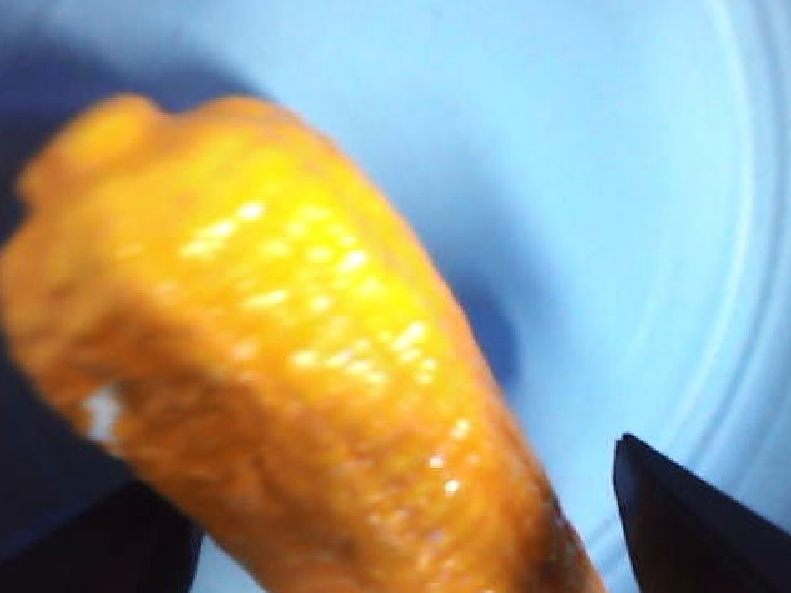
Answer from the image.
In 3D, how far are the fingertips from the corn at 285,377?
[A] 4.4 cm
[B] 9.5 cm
[A] 4.4 cm
